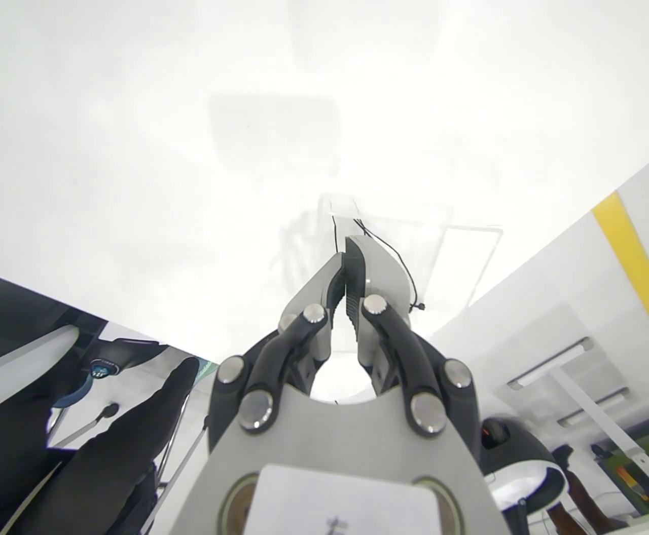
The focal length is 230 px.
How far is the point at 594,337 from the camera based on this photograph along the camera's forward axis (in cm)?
124.1

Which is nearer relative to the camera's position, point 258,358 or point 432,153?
point 258,358

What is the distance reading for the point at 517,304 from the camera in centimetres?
109.5

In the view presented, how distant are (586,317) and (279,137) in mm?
1709

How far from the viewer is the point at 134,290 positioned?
16.1 cm

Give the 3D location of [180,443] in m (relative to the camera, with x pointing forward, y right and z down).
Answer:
(1.409, -1.019, 1.204)

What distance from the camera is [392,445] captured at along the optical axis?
52 mm

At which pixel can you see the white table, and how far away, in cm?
[153,151], 12.5 cm

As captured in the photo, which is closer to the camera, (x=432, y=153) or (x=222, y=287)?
(x=432, y=153)

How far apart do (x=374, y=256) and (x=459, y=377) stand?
0.190ft

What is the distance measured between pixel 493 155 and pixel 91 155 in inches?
9.09

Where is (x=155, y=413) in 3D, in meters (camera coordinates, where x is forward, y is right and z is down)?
(0.668, -0.555, 0.482)

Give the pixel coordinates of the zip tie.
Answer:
[334, 231]

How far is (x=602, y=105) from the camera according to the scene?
132mm

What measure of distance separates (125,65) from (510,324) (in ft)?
4.872

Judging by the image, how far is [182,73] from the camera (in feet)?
0.365

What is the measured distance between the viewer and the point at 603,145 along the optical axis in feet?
0.466

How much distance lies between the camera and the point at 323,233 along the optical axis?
15.4 centimetres

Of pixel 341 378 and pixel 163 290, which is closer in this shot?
pixel 163 290
